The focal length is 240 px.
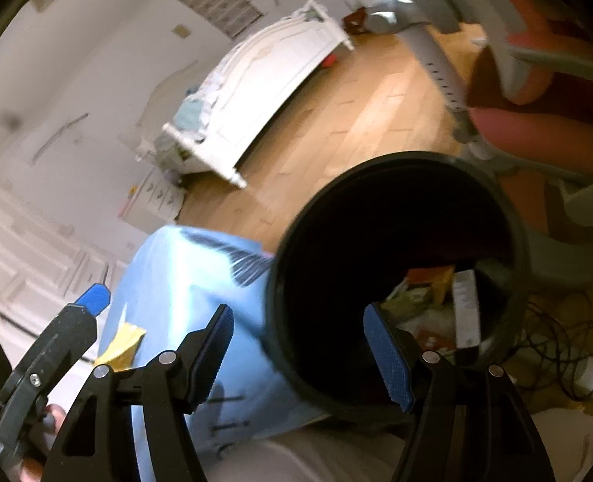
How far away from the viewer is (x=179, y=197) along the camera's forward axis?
102.55 inches

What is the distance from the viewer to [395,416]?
0.429 feet

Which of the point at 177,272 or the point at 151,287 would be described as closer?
the point at 177,272

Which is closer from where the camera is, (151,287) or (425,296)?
(151,287)

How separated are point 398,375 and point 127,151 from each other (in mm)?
3652

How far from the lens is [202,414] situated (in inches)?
5.28

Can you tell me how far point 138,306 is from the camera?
0.974 ft

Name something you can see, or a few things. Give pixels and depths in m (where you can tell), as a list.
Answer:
- white wooden bed [279, 70]: 1.561 m
- round black plastic bin [507, 208]

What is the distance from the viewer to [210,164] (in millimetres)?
1455

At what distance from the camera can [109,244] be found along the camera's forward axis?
6.865ft

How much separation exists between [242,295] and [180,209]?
2676mm

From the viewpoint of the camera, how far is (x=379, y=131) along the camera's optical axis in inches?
39.84

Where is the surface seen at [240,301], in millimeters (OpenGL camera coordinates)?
(-60, -65, -249)

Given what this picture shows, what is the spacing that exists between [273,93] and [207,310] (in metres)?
1.825

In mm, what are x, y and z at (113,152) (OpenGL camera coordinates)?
(-2427, 1209, -2396)

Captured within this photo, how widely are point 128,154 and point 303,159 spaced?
2733 millimetres

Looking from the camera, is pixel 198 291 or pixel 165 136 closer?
pixel 198 291

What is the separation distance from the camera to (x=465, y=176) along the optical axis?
7.75 inches
